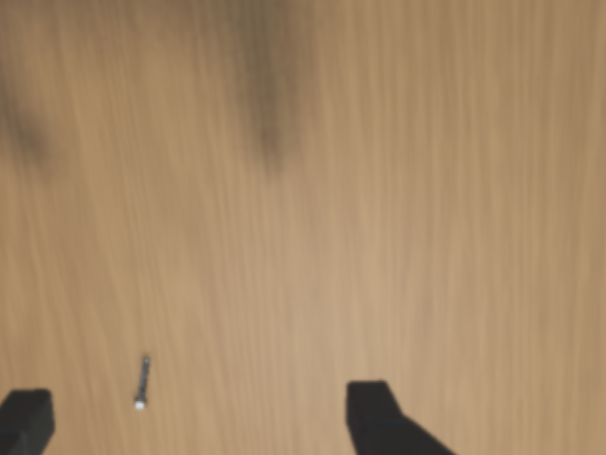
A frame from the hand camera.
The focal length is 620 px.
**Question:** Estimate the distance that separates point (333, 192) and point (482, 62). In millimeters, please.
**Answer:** 65

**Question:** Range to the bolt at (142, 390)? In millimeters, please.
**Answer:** 226

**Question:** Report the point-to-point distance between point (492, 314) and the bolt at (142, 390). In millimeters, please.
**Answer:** 134

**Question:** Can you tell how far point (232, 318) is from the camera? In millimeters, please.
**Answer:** 227

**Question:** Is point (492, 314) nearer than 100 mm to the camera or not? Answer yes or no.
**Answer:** no

